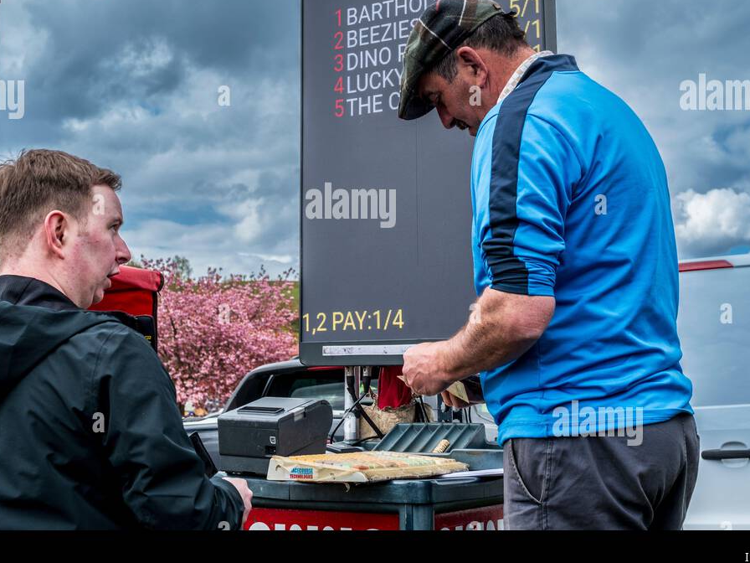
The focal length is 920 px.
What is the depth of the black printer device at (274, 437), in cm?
273.0
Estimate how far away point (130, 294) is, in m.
4.117
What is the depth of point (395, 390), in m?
4.117
